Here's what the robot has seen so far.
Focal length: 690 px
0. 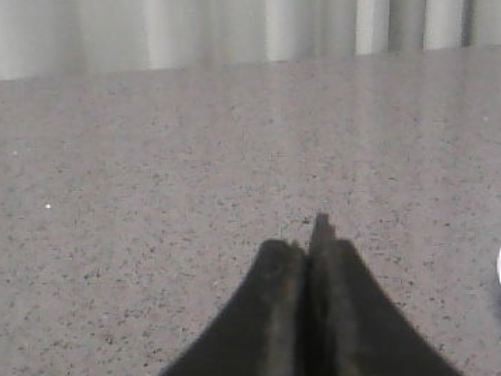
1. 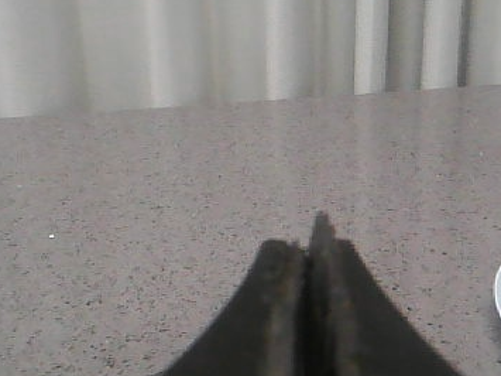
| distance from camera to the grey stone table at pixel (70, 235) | 54 cm |
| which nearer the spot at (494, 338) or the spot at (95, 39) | the spot at (494, 338) |
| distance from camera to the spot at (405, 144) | 67 cm |
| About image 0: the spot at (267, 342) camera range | 8 cm |
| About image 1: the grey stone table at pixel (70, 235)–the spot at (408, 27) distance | 47 cm |
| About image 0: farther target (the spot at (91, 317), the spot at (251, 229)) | the spot at (251, 229) |
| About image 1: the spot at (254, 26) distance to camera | 78 cm |
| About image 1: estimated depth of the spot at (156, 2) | 74 cm |
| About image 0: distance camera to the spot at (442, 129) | 61 cm |
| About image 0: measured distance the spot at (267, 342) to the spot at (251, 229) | 40 cm |
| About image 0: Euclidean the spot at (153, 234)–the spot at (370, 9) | 41 cm |
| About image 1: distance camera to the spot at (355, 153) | 65 cm |
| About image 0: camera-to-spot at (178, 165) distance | 58 cm |
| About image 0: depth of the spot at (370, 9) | 76 cm |
